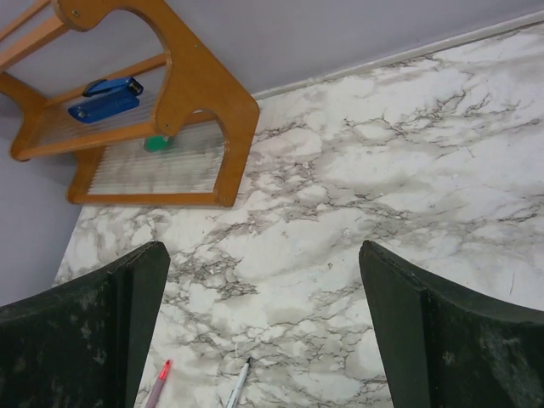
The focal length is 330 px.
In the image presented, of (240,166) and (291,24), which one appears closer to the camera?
(291,24)

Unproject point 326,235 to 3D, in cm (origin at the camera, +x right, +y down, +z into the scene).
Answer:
(6.4, 3.5, 41.0)

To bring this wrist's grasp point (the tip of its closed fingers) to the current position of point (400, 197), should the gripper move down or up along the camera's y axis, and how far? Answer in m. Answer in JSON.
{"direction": "up", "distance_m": 0.029}

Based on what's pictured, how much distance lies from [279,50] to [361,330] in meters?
0.400

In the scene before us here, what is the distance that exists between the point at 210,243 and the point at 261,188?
0.115 meters

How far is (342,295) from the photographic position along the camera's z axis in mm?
371

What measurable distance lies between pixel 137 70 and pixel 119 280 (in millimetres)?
507

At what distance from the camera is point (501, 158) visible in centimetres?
33.7

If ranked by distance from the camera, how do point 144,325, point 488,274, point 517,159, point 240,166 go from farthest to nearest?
point 240,166 → point 517,159 → point 488,274 → point 144,325

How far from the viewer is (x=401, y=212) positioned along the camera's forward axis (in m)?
0.370

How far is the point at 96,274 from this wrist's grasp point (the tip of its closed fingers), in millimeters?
68

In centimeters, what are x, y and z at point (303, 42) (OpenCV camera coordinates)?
(4.2, -23.5, 47.3)

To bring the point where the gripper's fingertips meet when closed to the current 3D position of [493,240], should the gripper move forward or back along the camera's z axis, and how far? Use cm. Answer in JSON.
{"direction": "forward", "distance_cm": 16.4}

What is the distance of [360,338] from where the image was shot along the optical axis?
343mm

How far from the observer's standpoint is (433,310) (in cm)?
8.0

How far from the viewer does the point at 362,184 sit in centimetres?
41.0

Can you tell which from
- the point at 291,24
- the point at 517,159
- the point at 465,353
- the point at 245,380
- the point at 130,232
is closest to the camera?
the point at 465,353

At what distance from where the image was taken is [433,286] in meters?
0.090

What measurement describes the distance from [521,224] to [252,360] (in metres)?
0.320

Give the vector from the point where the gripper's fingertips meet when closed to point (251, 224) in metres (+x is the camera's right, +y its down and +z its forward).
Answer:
(-0.028, 0.007, 0.332)

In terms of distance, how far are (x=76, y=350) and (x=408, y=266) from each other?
0.098 m

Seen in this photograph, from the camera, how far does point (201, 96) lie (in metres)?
0.458

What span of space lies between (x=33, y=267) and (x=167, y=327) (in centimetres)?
44.7

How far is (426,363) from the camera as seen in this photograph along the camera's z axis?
0.273 ft

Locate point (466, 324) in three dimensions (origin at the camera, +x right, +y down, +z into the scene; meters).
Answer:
(0.038, 0.023, 0.065)

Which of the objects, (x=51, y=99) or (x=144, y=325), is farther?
(x=51, y=99)

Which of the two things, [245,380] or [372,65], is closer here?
[245,380]
